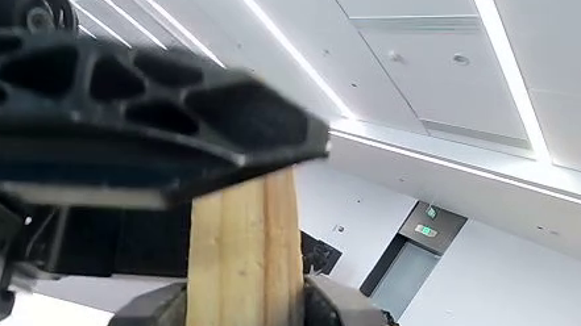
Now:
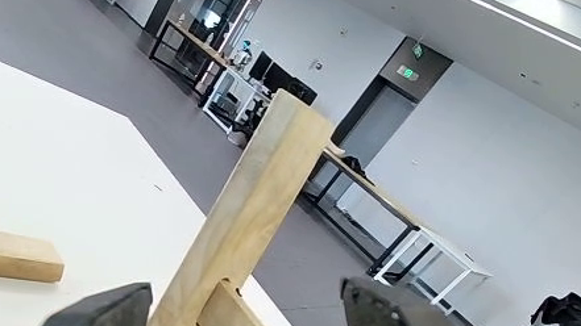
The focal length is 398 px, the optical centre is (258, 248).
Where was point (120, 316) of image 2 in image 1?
on the gripper
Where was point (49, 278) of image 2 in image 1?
out of view
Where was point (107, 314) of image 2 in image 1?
on the gripper
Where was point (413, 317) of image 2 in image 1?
on the gripper
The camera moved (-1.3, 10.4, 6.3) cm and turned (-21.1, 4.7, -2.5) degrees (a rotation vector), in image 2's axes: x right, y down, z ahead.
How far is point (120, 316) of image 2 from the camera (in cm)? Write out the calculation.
Match in image 1: it moves with the camera, so can't triangulate
Depth ~ 8.2 cm
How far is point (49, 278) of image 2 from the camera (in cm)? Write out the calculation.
Match in image 1: out of view, so can't triangulate
Depth ~ 31.9 cm
